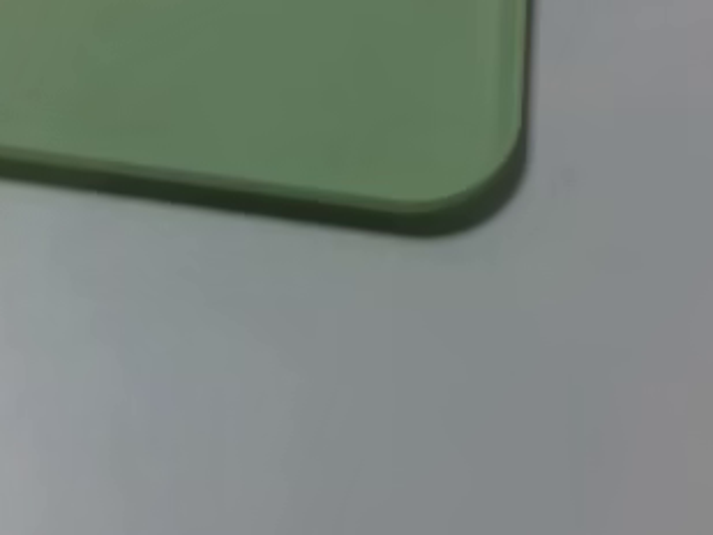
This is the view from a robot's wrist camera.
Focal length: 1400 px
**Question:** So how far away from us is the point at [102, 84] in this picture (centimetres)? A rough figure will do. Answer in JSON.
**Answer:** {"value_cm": 41}

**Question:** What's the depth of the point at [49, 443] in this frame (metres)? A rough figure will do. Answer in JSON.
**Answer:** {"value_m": 0.36}

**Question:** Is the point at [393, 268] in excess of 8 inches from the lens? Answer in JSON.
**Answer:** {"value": true}

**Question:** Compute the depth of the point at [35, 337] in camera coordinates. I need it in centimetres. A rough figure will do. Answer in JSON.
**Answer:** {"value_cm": 37}

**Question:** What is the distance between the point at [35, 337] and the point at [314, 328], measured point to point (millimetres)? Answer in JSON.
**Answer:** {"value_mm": 75}

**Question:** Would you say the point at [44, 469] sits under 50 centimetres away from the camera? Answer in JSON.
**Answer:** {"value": true}

